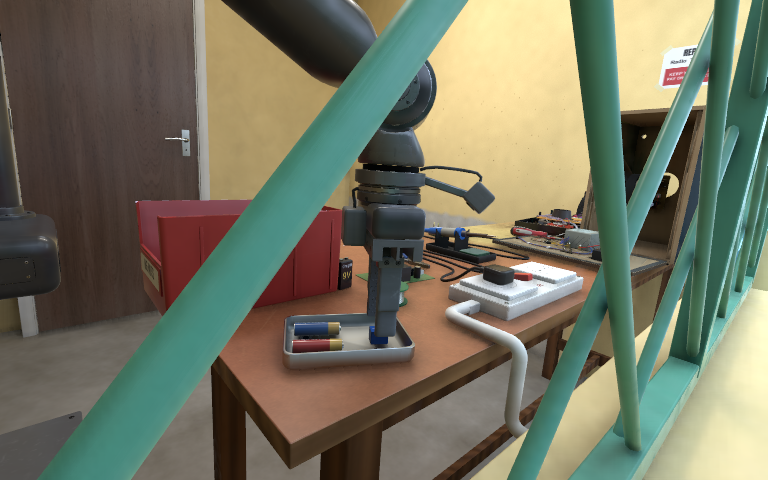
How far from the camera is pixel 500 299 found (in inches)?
19.95

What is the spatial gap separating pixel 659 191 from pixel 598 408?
98.4 centimetres

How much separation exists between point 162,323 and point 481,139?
7.384ft

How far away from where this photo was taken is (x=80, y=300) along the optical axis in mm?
1979

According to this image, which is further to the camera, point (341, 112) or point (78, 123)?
point (78, 123)

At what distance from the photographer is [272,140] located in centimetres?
261.4

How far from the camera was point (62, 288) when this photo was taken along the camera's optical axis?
6.297 ft

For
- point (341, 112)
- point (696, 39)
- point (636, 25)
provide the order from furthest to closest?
point (636, 25), point (696, 39), point (341, 112)

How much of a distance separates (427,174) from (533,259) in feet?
5.507

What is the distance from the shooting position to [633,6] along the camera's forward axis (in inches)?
60.86

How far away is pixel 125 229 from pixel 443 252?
1.979 metres

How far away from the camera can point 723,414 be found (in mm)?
341

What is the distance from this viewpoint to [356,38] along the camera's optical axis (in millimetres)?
310

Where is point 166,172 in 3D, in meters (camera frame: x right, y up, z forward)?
(-1.250, 0.388, 2.130)

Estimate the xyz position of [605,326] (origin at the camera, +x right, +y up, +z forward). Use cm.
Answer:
(103.4, -40.4, 173.0)

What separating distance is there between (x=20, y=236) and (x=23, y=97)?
1.747 metres

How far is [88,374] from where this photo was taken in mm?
1579

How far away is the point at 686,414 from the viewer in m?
0.338

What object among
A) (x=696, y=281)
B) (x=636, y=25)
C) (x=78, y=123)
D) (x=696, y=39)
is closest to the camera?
(x=696, y=281)

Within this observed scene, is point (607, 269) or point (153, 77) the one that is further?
point (153, 77)

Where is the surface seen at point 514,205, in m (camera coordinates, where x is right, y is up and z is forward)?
(0.712, 0.188, 2.021)

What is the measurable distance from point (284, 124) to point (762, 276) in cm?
263.5

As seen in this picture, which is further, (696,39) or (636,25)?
(636,25)
